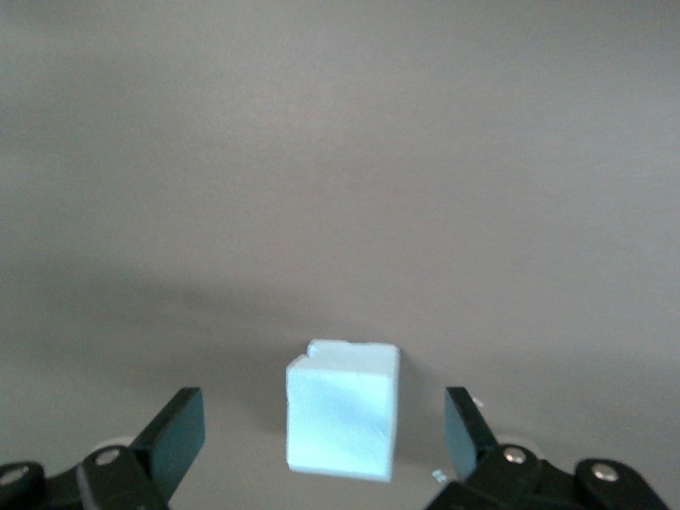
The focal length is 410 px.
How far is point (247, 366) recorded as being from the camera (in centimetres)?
29.7

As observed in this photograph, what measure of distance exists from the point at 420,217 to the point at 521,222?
6.4 cm

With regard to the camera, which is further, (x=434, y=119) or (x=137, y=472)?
(x=434, y=119)

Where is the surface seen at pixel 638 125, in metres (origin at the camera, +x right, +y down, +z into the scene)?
(0.179, -0.079, 0.247)

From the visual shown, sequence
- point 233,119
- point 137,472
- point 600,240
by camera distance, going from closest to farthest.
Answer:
point 137,472 < point 600,240 < point 233,119

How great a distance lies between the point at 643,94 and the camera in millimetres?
245

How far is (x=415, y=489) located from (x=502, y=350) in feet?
0.377

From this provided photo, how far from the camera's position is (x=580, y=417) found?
10.37 inches

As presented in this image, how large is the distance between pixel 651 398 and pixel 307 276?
0.765 ft

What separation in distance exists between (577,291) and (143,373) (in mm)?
312

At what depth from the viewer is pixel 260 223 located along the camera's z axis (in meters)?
0.288

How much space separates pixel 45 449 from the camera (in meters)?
0.330

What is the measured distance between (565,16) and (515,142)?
0.080 meters

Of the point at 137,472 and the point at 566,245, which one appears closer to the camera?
the point at 137,472

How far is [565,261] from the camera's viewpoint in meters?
0.259

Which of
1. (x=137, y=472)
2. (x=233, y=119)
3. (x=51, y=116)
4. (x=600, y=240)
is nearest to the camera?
(x=137, y=472)

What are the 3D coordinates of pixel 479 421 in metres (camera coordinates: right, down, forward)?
(0.041, 0.050, 0.123)

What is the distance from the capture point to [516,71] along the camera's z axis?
256 millimetres

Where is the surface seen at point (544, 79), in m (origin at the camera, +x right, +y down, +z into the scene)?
(0.125, -0.110, 0.253)

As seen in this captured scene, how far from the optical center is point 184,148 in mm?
294

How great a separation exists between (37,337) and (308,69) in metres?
0.295

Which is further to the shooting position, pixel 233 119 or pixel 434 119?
pixel 233 119

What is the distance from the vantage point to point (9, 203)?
320 millimetres
